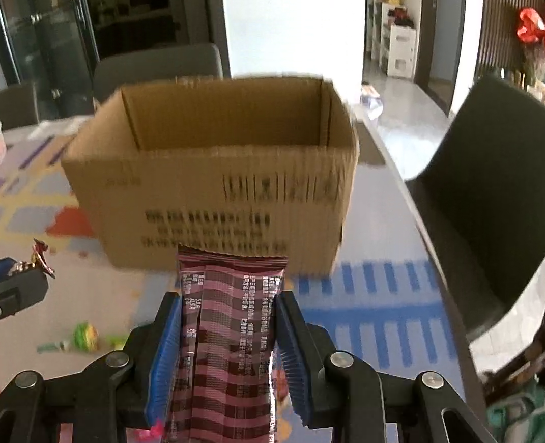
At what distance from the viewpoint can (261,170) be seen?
210mm

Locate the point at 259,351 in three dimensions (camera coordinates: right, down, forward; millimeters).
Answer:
(-4, 50, 113)

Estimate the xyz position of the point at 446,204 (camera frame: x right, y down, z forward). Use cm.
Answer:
(43.4, -3.9, 69.2)

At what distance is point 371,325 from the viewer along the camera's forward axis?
0.883ft

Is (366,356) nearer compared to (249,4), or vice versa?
(366,356)

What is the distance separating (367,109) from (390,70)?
1.75 metres

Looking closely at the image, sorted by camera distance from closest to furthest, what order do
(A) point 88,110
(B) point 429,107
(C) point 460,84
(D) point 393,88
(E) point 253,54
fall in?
1. (E) point 253,54
2. (A) point 88,110
3. (C) point 460,84
4. (B) point 429,107
5. (D) point 393,88

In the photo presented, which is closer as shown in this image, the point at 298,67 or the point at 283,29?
the point at 283,29

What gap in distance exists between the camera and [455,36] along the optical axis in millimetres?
2346

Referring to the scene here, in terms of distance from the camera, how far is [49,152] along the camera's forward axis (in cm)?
52.2

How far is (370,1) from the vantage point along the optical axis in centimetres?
307.9

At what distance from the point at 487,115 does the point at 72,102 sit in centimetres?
199.4

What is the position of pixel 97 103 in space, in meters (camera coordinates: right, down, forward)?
(-0.471, -0.328, 0.718)

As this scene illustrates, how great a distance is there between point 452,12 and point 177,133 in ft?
11.12

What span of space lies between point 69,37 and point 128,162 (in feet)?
5.58

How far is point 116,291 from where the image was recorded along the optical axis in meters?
0.29

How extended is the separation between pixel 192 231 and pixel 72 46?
1.72m

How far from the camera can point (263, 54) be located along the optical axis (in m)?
1.24

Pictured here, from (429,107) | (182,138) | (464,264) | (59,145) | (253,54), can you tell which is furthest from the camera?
(429,107)

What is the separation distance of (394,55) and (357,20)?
2.30m

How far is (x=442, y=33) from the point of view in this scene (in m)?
2.51

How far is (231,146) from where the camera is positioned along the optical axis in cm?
36.0

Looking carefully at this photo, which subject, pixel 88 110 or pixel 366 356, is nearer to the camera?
pixel 366 356
